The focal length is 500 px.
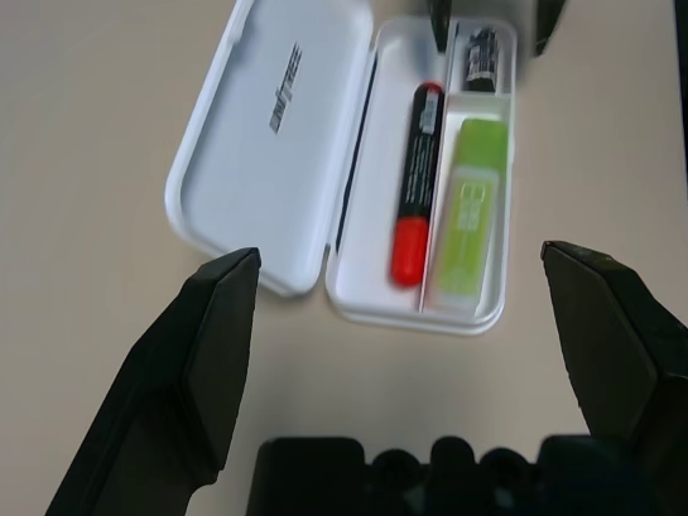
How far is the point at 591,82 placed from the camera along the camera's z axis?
29.4 cm

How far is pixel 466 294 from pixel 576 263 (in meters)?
0.138

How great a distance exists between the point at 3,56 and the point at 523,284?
15.12 inches

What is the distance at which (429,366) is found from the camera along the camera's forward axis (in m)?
0.232

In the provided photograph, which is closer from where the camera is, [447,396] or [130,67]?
[447,396]

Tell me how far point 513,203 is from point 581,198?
36 millimetres

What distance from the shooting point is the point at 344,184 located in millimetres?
274

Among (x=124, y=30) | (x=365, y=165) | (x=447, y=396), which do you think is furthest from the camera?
(x=124, y=30)

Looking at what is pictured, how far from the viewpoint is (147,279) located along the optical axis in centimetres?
26.8

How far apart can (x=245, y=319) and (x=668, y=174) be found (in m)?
0.254

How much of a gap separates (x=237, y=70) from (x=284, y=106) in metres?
0.032

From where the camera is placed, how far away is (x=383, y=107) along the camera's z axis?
0.299 meters

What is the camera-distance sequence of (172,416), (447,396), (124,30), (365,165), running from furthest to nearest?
1. (124,30)
2. (365,165)
3. (447,396)
4. (172,416)

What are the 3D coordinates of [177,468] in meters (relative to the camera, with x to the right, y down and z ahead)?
(-0.027, 0.035, 0.084)

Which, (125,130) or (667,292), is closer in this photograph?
(667,292)

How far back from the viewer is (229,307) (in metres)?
0.103

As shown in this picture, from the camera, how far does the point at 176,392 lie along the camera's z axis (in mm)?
79

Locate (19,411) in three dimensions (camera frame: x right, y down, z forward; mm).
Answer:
(-154, 73, 244)

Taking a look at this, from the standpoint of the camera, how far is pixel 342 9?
0.291 m

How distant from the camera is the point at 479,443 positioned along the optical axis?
21.4cm

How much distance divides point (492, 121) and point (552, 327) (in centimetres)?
11.7

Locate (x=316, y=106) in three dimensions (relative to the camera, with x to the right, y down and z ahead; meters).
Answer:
(-0.015, -0.082, 0.267)
